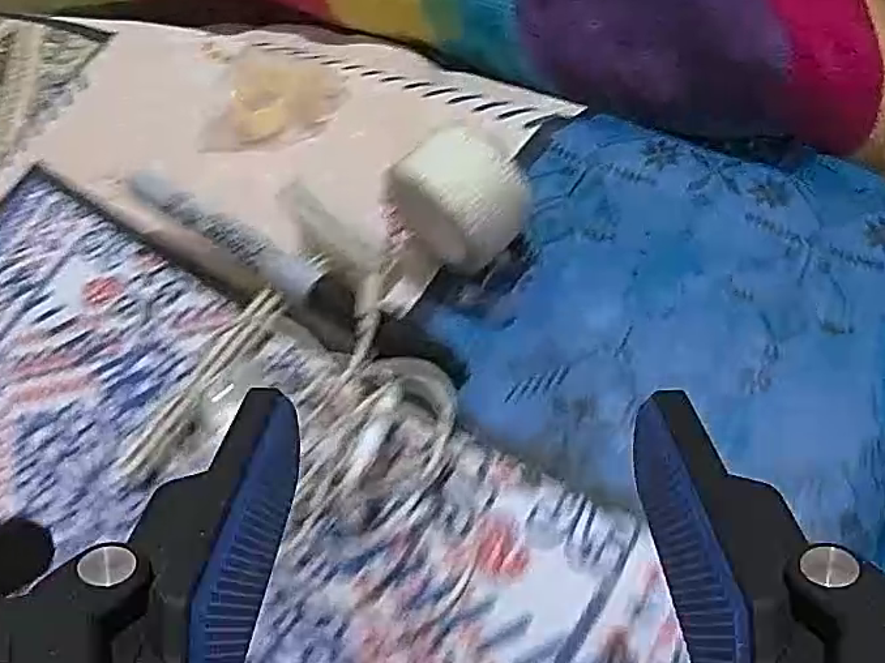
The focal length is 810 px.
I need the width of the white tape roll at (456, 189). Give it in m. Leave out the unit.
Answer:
0.036
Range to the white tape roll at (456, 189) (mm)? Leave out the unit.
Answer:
210
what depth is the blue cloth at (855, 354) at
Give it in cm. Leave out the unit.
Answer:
19.6
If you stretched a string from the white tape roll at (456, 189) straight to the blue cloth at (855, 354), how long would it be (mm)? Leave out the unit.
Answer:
117
